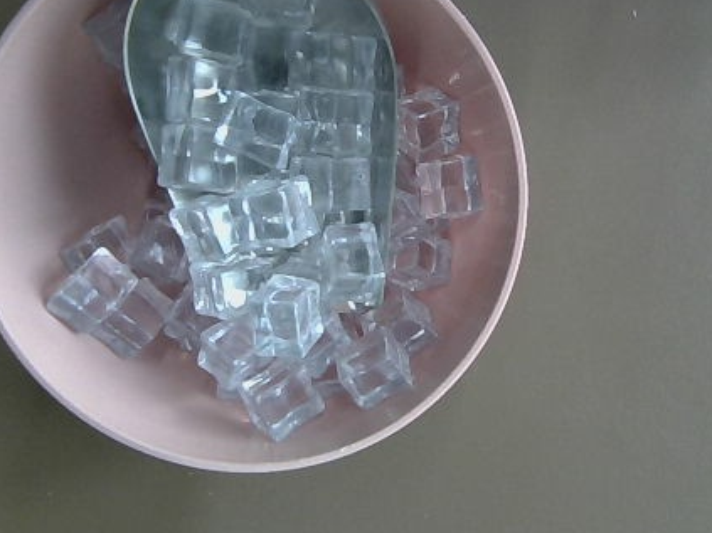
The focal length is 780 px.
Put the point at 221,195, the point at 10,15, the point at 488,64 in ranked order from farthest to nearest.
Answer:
the point at 10,15
the point at 221,195
the point at 488,64

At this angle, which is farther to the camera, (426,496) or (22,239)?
(426,496)

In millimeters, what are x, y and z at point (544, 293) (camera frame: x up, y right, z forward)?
(-13, 93, 378)

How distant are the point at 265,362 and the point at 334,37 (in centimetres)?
12.4

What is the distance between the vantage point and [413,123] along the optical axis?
32.1 centimetres

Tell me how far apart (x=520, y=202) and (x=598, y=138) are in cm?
11.8

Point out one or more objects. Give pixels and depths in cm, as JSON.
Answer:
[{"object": "pink ice bowl", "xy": [22, 148], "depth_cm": 30.5}]

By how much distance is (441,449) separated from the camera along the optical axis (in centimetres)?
38.8

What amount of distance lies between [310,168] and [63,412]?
7.71 inches

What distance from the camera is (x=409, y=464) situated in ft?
1.278

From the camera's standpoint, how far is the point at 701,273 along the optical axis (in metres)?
0.374

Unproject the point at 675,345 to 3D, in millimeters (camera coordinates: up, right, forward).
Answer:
(-40, 160, 379)

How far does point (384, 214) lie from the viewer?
0.288 meters

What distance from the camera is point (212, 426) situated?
314mm

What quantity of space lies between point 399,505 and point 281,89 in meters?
0.218

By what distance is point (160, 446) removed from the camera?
0.294 m

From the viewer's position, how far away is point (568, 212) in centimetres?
37.3
